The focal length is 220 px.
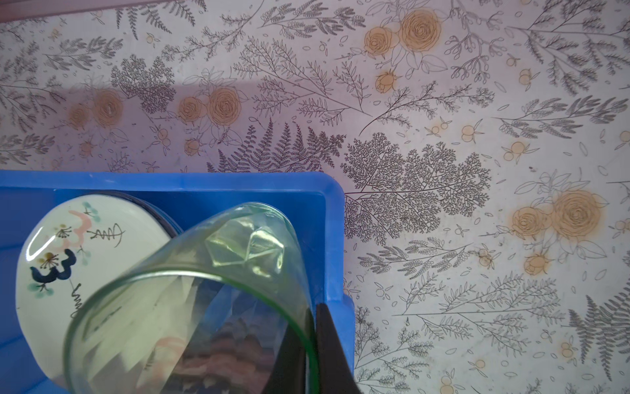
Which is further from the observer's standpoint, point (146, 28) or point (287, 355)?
point (146, 28)

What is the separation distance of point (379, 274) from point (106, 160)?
0.342m

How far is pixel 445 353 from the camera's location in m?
0.227

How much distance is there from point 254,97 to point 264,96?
0.012 m

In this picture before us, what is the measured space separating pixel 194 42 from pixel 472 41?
29.2cm

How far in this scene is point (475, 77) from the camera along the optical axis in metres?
0.216

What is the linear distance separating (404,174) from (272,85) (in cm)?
16.5

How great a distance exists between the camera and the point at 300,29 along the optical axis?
0.770 feet

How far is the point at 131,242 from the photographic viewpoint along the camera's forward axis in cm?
22.7

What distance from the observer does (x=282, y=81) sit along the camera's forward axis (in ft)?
0.783

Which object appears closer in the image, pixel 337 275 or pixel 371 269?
pixel 337 275

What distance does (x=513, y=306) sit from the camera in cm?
21.8

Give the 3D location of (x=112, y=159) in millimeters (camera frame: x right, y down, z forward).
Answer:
(-240, -37, 267)

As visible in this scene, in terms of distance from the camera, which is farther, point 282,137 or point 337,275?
point 282,137

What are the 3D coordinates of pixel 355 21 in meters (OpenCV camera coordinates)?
(0.045, -0.164, 0.228)

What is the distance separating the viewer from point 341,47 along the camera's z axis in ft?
0.755

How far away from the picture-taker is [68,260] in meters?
0.238
